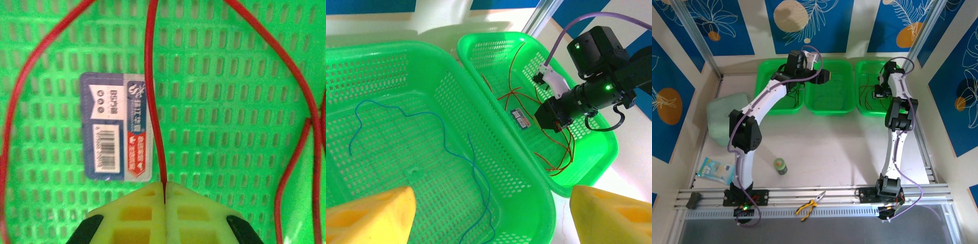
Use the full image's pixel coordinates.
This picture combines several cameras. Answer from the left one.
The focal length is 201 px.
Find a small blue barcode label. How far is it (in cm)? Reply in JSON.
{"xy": [109, 132], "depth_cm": 9.7}
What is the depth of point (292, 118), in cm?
10.3
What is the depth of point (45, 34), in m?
0.090
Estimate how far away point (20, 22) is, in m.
0.089
